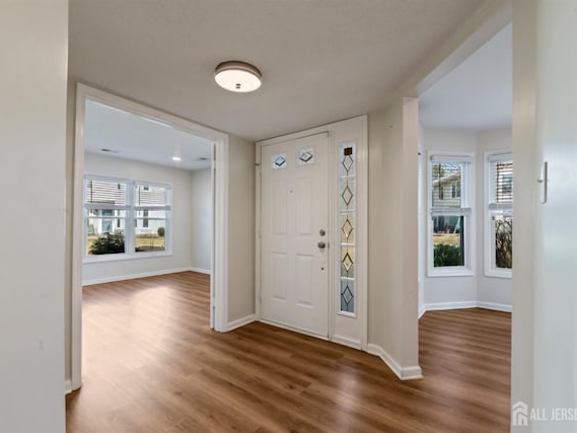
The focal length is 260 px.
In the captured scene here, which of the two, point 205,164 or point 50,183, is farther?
point 205,164

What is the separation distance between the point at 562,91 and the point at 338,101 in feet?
5.87

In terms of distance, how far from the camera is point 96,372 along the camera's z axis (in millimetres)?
2219

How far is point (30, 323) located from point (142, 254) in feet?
20.1

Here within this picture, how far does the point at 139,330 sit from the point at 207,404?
1.75 m

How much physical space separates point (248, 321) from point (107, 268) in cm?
397

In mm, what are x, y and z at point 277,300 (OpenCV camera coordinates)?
(-136, 1056, 3324)

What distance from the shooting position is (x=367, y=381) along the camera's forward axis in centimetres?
207

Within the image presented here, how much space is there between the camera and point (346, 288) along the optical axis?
2.82 meters

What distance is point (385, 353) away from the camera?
239cm

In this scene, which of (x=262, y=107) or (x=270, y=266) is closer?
(x=262, y=107)

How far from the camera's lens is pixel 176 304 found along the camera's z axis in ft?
13.4

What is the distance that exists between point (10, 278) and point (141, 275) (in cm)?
616

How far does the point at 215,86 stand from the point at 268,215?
5.56 ft

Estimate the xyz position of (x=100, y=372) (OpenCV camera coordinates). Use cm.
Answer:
(-154, 129, 222)

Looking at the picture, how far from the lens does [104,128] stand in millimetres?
3733

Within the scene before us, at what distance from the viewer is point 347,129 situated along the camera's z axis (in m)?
2.78

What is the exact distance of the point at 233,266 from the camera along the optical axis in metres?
3.25

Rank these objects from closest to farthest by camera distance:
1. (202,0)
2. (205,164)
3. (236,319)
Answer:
1. (202,0)
2. (236,319)
3. (205,164)

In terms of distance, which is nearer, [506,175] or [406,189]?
[406,189]

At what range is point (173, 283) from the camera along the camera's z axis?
5.52 metres

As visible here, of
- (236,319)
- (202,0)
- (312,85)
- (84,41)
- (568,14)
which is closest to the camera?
(568,14)

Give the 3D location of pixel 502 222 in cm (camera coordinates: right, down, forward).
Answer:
(306, 8, 369)
